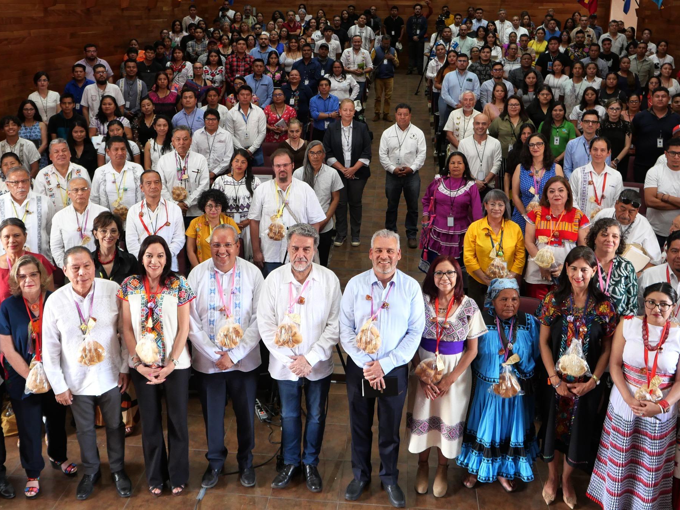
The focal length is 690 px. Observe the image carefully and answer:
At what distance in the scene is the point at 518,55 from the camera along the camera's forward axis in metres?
12.5

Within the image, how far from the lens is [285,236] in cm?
507

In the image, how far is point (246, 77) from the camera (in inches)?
363

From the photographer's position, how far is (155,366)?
384 cm

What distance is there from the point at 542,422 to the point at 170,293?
240 centimetres

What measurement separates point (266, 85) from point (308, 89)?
57cm

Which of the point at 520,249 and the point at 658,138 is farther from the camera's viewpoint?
the point at 658,138

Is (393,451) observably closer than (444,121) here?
Yes

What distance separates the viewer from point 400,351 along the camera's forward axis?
152 inches

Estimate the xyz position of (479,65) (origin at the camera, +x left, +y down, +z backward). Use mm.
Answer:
(-1949, -2655, -9750)

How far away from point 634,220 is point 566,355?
1645 millimetres

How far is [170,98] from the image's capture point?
844 cm

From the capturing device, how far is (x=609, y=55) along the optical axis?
36.2ft

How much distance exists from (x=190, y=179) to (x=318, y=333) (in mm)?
2785

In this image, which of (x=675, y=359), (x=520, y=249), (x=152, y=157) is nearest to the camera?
(x=675, y=359)

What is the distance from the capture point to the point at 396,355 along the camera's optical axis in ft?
12.6

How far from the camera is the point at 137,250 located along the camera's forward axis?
205 inches

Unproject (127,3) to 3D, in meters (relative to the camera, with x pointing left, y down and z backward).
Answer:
(3.68, -4.36, -11.77)

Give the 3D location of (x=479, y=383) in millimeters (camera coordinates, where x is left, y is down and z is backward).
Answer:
(-816, 750, -4070)

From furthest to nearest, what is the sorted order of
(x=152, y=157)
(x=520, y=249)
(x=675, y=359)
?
(x=152, y=157)
(x=520, y=249)
(x=675, y=359)

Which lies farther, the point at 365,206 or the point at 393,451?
the point at 365,206

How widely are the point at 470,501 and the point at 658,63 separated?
913 cm

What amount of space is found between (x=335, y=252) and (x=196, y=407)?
2778 mm
